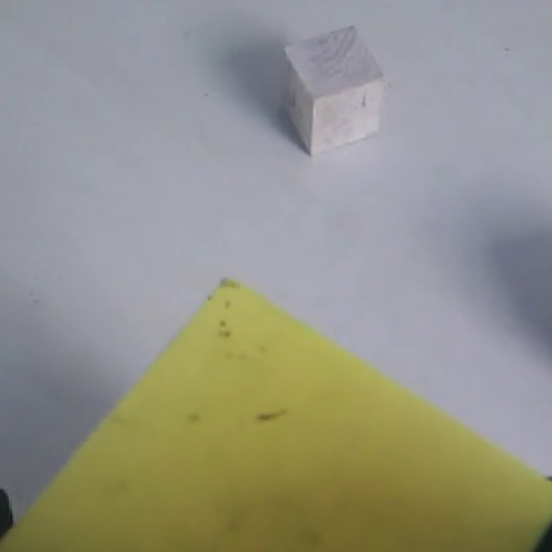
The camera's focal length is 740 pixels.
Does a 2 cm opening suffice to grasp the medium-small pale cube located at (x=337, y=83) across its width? nope
